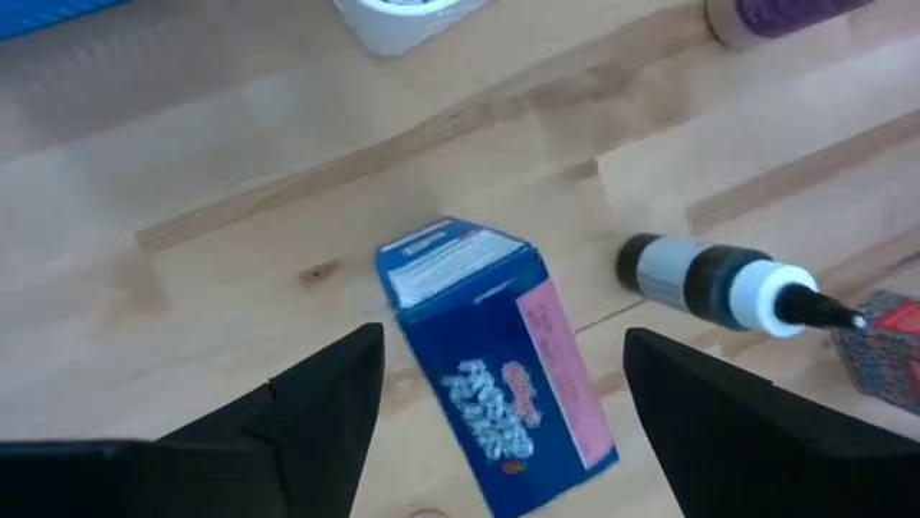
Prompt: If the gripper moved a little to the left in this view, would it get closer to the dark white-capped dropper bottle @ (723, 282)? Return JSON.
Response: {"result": "no"}

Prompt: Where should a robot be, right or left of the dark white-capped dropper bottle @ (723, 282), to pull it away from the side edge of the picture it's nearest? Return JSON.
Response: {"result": "left"}

